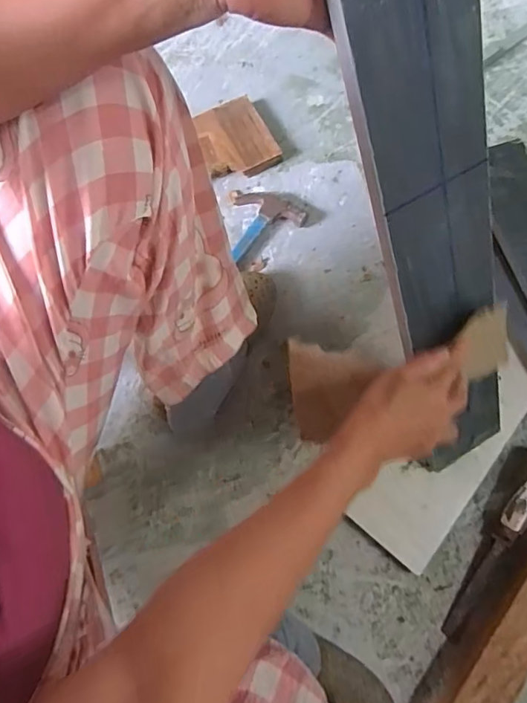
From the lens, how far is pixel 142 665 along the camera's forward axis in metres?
0.29

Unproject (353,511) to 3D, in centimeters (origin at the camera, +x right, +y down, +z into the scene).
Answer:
(10.6, 18.4, 59.6)

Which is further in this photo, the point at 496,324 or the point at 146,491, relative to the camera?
the point at 146,491

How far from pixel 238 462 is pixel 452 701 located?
328 millimetres

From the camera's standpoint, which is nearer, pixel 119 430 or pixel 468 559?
pixel 468 559

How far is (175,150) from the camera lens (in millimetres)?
353

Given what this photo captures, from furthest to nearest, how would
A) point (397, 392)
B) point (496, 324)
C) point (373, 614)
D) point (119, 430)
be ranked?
point (119, 430), point (373, 614), point (496, 324), point (397, 392)

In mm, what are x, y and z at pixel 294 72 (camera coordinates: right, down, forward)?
(53, -470, 790)

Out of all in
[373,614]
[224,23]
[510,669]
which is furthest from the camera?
[224,23]

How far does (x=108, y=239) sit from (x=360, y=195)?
482 mm

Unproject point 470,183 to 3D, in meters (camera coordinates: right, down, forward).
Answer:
(0.157, -0.127, 0.355)

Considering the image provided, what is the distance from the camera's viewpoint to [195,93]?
819mm

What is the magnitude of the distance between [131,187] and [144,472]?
418mm

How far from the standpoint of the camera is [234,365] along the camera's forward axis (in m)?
0.67

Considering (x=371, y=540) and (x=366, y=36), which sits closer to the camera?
(x=366, y=36)

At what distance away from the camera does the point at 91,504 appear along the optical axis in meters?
0.65

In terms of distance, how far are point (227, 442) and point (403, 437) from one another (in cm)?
29.9

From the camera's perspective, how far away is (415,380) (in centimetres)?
41.3

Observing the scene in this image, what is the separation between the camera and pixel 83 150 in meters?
0.31

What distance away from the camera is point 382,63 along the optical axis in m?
0.31

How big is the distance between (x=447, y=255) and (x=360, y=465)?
0.581 ft

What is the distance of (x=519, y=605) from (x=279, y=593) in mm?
366

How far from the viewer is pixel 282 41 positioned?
79.9cm
